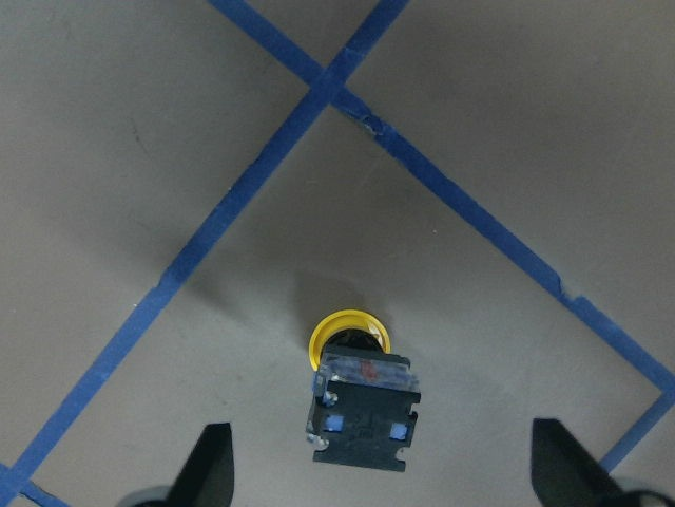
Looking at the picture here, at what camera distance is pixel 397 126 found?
22.3 cm

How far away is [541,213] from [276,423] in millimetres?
165

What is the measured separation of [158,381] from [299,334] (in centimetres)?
7.1

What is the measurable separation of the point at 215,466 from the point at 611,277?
0.21 m

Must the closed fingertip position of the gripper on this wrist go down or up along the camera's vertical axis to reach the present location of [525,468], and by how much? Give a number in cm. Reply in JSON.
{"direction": "down", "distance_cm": 5.5}

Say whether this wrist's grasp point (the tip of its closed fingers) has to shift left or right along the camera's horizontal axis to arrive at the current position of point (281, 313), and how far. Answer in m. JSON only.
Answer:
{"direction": "left", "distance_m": 0.041}

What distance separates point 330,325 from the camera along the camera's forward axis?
23.2cm

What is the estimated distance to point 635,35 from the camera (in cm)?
22.5

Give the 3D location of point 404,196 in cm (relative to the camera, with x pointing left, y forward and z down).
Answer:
(-3.0, 22.9, -2.7)

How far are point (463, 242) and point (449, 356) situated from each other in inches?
2.26

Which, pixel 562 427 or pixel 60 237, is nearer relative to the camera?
pixel 562 427

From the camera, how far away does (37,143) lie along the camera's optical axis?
21.2 centimetres

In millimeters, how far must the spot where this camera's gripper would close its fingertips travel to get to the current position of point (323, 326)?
79

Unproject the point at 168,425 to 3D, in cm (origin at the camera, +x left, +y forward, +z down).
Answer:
(8.4, 23.8, 8.3)

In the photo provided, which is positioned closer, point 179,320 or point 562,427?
point 562,427

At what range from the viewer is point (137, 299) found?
0.744 ft

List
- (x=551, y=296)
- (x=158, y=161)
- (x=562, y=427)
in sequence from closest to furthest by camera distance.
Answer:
1. (x=562, y=427)
2. (x=158, y=161)
3. (x=551, y=296)

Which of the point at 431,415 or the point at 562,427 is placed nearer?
the point at 562,427

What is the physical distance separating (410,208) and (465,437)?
122mm

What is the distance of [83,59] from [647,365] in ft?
1.01

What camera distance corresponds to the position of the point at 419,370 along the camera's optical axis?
0.24 meters

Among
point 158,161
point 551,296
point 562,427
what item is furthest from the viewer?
point 551,296

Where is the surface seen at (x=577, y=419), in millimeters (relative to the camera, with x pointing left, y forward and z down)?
(-124, 256, 86)

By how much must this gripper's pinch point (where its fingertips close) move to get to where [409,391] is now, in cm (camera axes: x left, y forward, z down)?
(-1.1, 0.6, -1.1)

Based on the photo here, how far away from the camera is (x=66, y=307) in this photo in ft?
0.74

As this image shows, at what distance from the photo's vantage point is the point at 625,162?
0.771 ft

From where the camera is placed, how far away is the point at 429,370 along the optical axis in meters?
0.24
